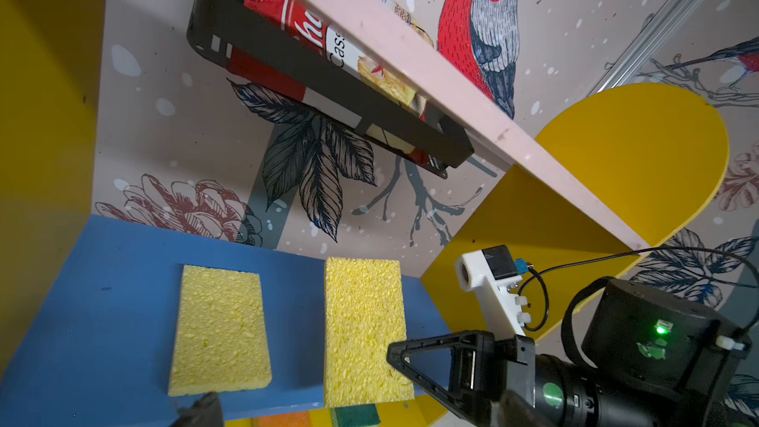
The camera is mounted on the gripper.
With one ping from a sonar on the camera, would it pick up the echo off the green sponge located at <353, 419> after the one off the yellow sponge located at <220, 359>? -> Yes
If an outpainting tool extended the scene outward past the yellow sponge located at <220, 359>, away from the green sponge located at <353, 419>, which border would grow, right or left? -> Left
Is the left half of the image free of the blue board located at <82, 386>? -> No
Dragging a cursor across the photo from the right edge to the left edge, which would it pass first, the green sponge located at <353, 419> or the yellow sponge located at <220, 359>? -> The green sponge
